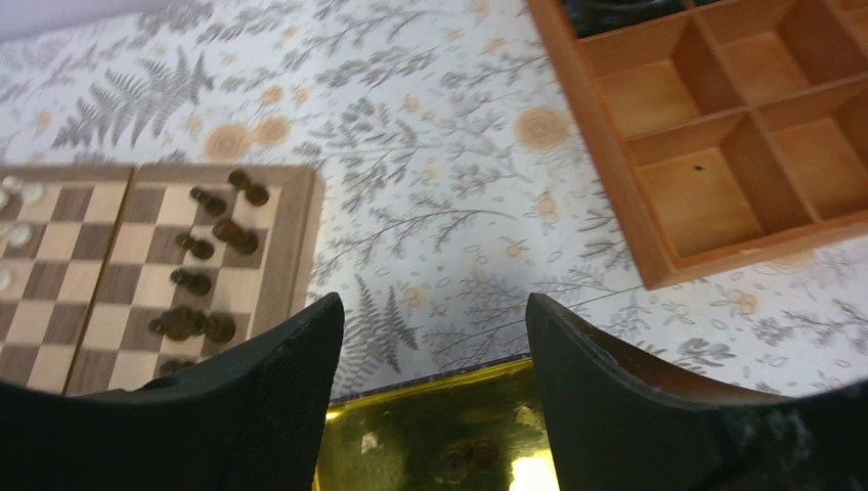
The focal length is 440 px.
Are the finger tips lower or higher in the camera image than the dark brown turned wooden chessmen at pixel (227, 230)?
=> lower
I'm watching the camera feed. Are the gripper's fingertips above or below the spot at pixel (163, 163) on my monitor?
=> below
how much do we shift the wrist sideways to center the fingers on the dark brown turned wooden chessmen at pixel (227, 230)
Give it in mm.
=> 134 to the left
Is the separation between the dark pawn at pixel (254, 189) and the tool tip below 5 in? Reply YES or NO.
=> NO
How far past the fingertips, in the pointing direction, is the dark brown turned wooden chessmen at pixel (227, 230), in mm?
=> 109
